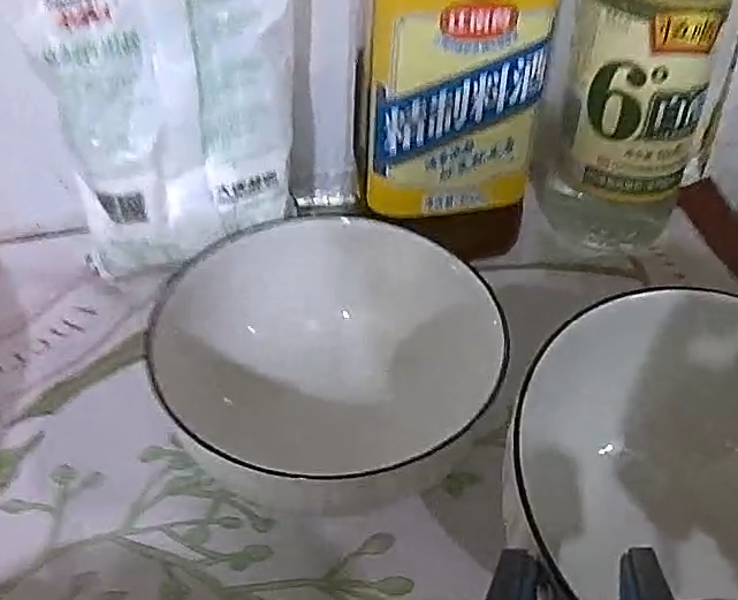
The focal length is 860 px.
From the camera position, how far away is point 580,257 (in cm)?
40.0

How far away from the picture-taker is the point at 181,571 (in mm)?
280

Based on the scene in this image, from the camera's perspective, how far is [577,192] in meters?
0.393

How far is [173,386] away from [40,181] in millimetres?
182

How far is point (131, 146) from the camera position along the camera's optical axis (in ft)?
1.128

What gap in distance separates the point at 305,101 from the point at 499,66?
0.317 ft

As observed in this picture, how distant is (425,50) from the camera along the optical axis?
0.320 m

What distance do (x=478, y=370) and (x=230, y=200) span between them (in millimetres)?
145

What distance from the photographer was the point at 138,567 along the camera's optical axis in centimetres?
28.1

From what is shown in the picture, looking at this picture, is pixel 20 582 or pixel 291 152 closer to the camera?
pixel 20 582

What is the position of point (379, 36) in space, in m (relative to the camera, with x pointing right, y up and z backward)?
(0.001, 0.101, -0.322)

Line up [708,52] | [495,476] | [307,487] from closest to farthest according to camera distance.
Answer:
[307,487] → [495,476] → [708,52]

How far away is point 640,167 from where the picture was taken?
1.222 feet

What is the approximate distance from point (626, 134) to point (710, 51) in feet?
0.173

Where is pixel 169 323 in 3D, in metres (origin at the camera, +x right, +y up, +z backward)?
(-0.069, -0.007, -0.291)

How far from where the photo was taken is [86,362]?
0.351 m

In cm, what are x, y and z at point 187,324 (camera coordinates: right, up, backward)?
(-6.5, -0.8, -29.9)

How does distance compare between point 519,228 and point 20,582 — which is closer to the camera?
point 20,582

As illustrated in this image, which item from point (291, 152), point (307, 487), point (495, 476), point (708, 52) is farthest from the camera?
point (291, 152)

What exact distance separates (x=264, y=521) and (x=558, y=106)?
0.763ft

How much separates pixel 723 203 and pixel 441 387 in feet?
0.746

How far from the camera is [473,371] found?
0.283 meters

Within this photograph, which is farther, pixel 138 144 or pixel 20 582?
pixel 138 144
